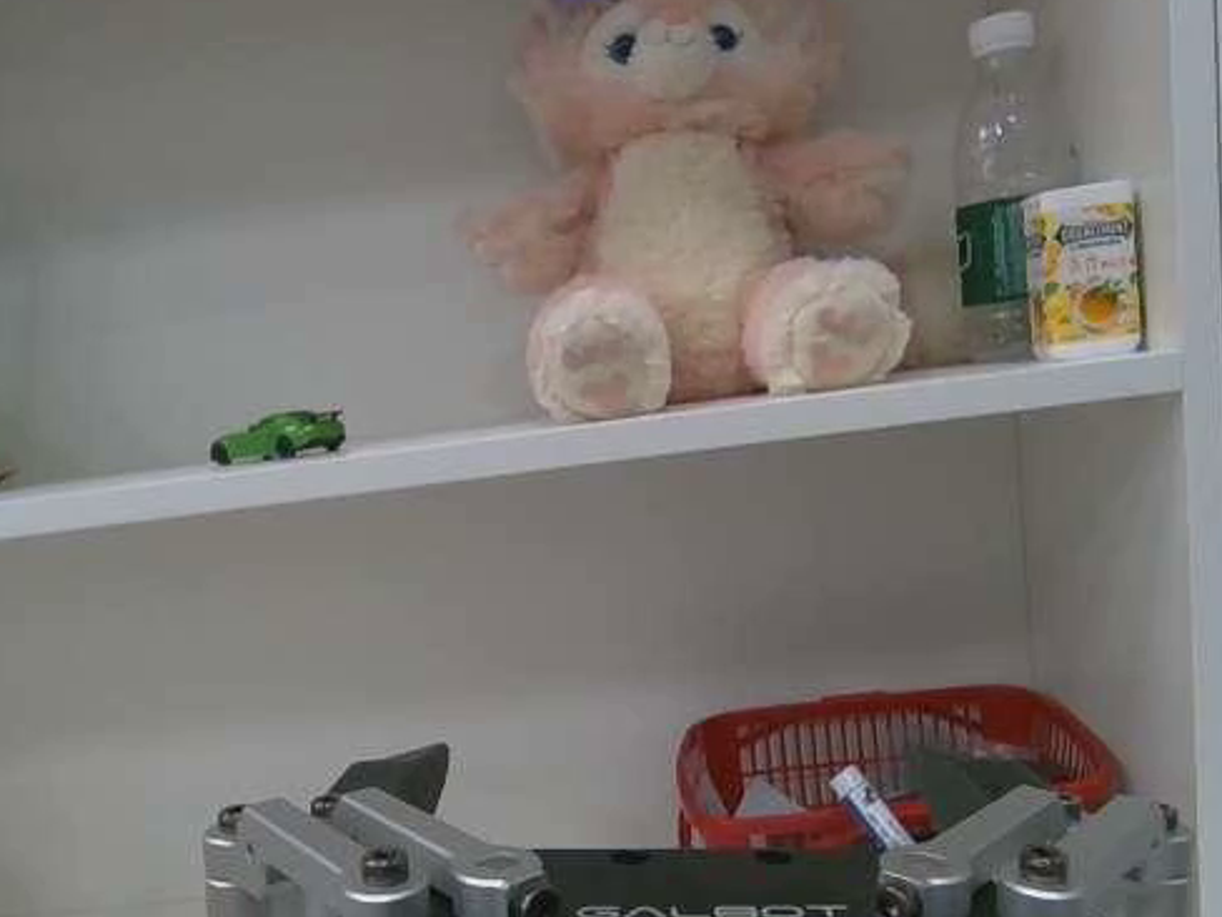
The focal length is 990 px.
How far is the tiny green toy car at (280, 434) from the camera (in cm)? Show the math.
True span: about 7.3 cm
Endpoints: (217, 443), (344, 427)
Apparent span = sqrt((344 - 217)^2 + (443 - 427)^2) = 128 px
Distance = focal length * true span / apparent span = 990 * 7.3 / 128 = 56.5 cm
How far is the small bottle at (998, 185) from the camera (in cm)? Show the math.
True span: about 5.5 cm
Endpoints: (957, 185), (1067, 185)
Apparent span = 1067 - 957 = 110 px
Distance = focal length * true span / apparent span = 990 * 5.5 / 110 = 49.5 cm
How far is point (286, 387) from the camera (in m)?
0.703
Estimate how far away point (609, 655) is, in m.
0.721
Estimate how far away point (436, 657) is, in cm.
73.0
